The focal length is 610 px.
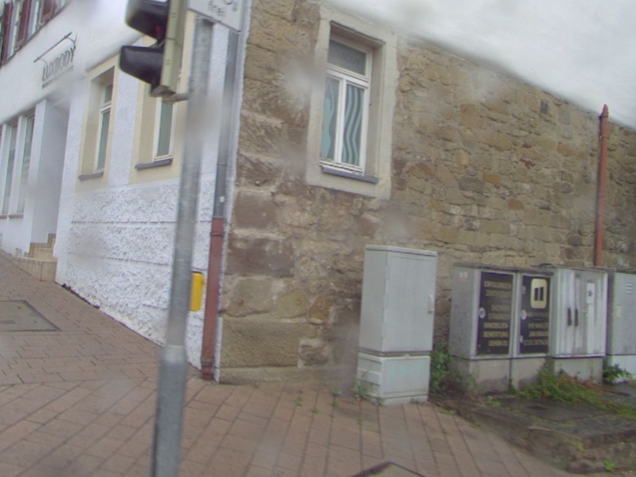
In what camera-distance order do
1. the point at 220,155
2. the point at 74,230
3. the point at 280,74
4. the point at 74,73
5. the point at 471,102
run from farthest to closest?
the point at 74,73 > the point at 74,230 > the point at 471,102 > the point at 280,74 > the point at 220,155

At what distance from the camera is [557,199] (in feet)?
30.9

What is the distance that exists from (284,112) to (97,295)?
3.79m

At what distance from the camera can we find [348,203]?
6.48m

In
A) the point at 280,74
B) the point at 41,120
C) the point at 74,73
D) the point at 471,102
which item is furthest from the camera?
the point at 41,120

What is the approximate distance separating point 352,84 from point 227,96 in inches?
70.4

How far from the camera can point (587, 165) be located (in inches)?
395

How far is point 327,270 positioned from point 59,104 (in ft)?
22.6

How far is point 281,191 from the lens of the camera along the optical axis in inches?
232

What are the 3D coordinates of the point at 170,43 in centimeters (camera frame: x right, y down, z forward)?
(-82, -105, 330)

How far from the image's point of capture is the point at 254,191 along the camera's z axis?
568cm

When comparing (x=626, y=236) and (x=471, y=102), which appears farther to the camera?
(x=626, y=236)

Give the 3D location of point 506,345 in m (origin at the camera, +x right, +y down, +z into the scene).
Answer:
(2.06, 1.13, 7.15)

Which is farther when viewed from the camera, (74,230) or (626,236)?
(626,236)

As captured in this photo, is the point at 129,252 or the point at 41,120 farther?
the point at 41,120

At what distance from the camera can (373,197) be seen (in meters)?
6.69

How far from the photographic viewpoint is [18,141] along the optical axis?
39.7 feet

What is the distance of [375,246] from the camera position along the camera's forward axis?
22.3 feet

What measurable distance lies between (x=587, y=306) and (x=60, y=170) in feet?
28.9

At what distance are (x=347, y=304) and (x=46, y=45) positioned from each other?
316 inches

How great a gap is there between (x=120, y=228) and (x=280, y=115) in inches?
112

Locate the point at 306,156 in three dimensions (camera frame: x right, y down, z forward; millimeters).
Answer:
(-121, -787, 6086)

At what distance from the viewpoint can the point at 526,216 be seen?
28.9 feet
